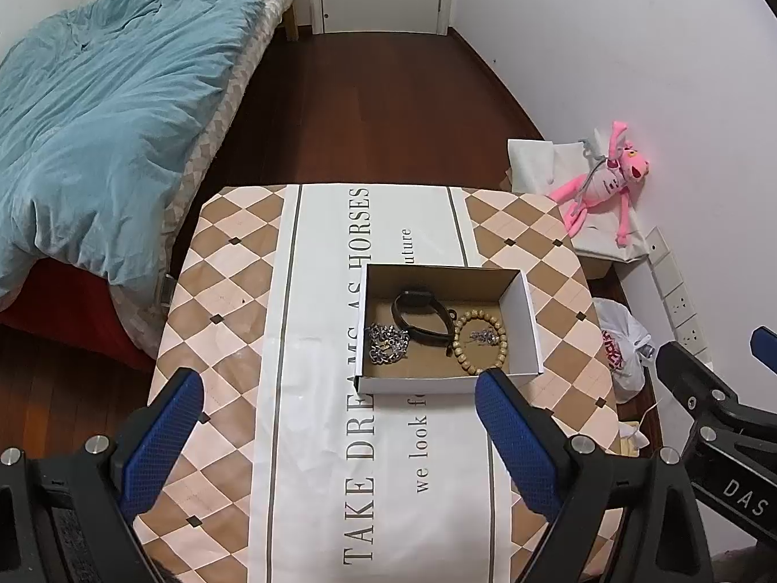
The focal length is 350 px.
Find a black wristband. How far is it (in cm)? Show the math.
Pixel: (412, 298)
Opposite edges: (399, 294), (449, 344)
Apparent size = √((449 - 399)² + (344 - 294)²) = 71 px
Physical size ≈ 8.0 cm
Distance = focal length × physical size / apparent size = 350 × 8.0 / 71 = 39.4 cm
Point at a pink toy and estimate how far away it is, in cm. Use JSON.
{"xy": [626, 166], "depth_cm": 64.1}
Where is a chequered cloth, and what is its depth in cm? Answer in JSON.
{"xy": [196, 528], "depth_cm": 26.9}
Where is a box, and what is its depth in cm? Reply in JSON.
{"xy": [492, 290], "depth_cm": 38.1}
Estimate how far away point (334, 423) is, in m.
0.34
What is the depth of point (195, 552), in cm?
25.3
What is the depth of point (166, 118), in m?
0.48
